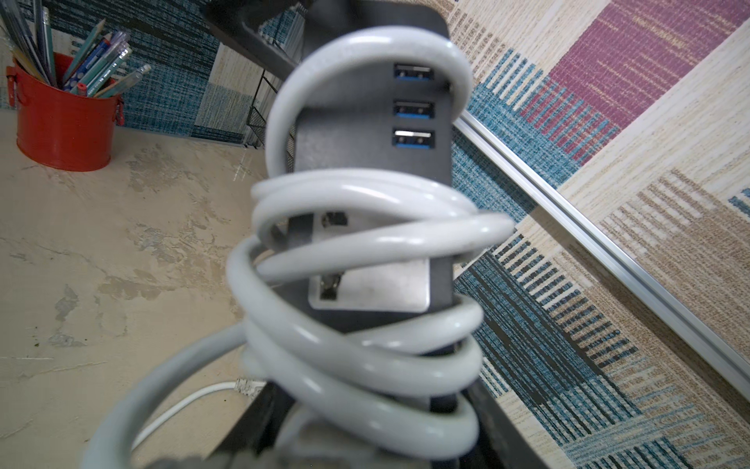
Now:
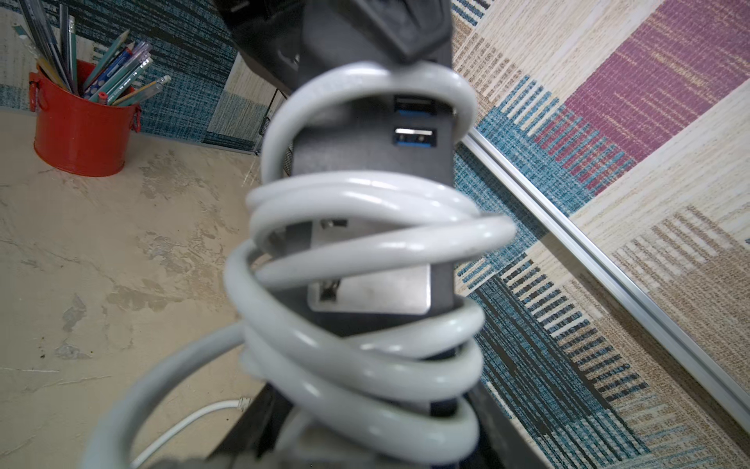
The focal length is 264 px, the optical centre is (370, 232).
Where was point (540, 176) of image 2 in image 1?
[527, 150]
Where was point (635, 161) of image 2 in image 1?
[620, 128]
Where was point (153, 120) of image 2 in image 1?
[139, 116]
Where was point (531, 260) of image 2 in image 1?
[521, 235]
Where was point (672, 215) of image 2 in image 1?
[657, 180]
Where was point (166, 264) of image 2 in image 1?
[158, 254]
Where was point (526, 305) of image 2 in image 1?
[518, 279]
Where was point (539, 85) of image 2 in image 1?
[523, 57]
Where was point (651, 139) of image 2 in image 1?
[635, 105]
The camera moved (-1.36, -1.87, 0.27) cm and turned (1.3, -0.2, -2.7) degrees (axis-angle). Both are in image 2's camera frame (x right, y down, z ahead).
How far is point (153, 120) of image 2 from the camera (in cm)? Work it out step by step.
Match in image 1: (139, 116)
Lens distortion: small, but non-square pixels can throw off triangulation
Estimated depth ≈ 56.9 cm
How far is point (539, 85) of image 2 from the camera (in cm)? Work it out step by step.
Match in image 1: (523, 57)
Lens distortion: small, but non-square pixels can throw off triangulation
Estimated depth ≈ 43.3 cm
